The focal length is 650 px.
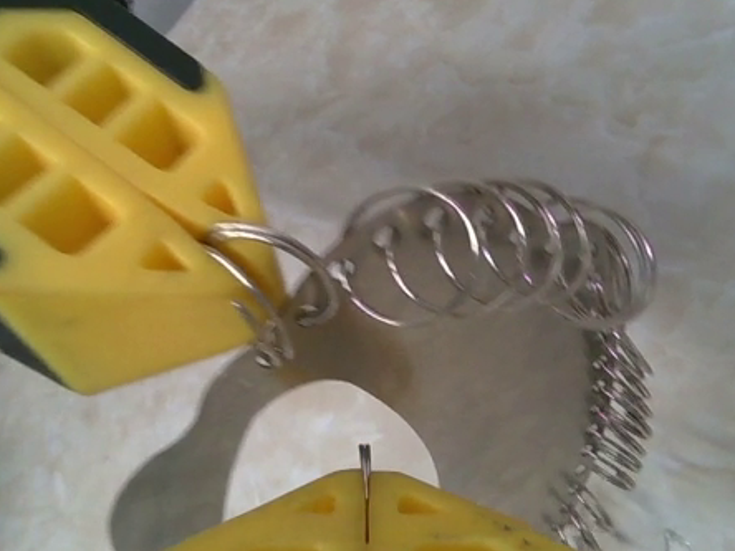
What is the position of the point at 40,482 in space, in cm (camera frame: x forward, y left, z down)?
(41.3, 20.7, 13.1)

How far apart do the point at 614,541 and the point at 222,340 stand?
173 mm

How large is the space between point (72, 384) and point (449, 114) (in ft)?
0.997

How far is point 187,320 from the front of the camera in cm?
9.8

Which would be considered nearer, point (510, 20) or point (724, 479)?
point (724, 479)

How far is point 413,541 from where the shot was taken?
7.1 cm

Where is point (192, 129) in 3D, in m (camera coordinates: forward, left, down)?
(0.105, 0.028, -0.024)

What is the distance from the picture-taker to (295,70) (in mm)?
505

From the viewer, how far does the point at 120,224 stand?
0.310 ft

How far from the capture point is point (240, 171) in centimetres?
10.3

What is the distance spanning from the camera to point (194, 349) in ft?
0.345

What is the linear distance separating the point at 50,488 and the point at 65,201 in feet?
1.222

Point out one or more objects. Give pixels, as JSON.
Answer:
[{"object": "keyring", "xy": [532, 250]}, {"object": "key", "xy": [365, 465]}]

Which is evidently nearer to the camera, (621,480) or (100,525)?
(621,480)

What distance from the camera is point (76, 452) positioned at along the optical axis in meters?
0.408

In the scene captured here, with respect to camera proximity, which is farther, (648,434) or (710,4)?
(710,4)

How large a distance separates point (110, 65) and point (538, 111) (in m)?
0.270

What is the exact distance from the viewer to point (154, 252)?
9.5cm
